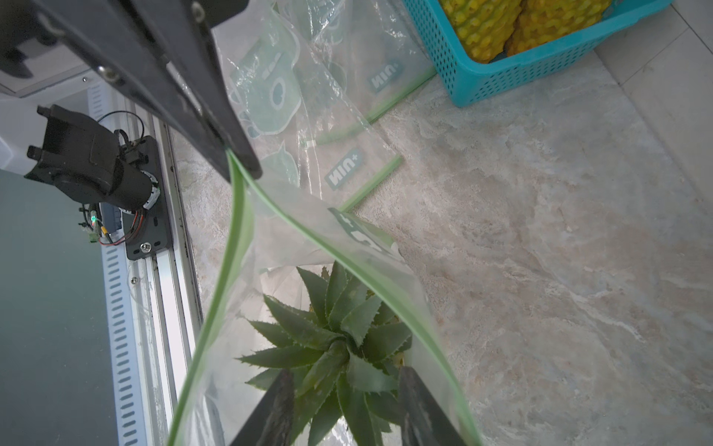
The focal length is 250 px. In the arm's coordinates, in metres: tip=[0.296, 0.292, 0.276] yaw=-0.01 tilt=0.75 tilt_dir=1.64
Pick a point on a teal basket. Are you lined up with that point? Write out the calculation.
Teal basket: at (474, 81)
Spot straight below the gripper: (360, 333)
Offset right in the image ≈ 0.152 m
Offset up in the image ≈ 0.297 m
Image right, in the arm's axes = (cos(yaw), sin(yaw)) = (cos(-0.01), sin(-0.01)) = (1.000, -0.010)
Image up, in the arm's axes = (-sin(yaw), cos(yaw)) = (0.010, 1.000)
Move = offset right × image right + offset up × image up = 0.152 × (1.000, -0.010) + 0.297 × (0.010, 1.000) = (0.155, 0.295) m
Goal = tip + move = (0.296, 0.292) + (0.155, 0.295) = (0.451, 0.587) m
Distance to move = √(0.155² + 0.295²) = 0.333 m
Lined up (within 0.02 m)? 0.333 ≥ 0.02, so no
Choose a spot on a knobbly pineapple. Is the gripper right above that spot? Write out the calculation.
Knobbly pineapple: at (481, 20)
Spot straight below the gripper: (360, 333)
Offset right in the image ≈ 0.161 m
Offset up in the image ≈ 0.363 m
Image right, in the arm's axes = (cos(yaw), sin(yaw)) = (cos(-0.01), sin(-0.01)) = (1.000, -0.010)
Image up, in the arm's axes = (-sin(yaw), cos(yaw)) = (0.010, 1.000)
Move = offset right × image right + offset up × image up = 0.161 × (1.000, -0.010) + 0.363 × (0.010, 1.000) = (0.165, 0.361) m
Goal = tip + move = (0.296, 0.292) + (0.165, 0.361) = (0.461, 0.653) m
Distance to move = √(0.165² + 0.361²) = 0.397 m
Lined up (within 0.02 m)? 0.397 ≥ 0.02, so no
